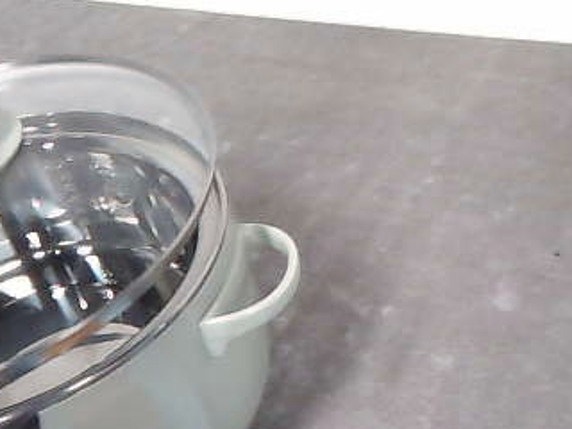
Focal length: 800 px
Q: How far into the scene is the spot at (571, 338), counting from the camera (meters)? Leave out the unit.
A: 0.474
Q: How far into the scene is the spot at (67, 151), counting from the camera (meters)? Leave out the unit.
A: 0.479
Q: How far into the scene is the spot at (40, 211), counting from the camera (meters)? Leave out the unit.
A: 0.491
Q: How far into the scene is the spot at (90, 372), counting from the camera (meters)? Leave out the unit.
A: 0.327
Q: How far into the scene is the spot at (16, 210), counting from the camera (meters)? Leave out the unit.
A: 0.490
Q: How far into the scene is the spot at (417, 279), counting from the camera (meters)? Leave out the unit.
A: 0.535
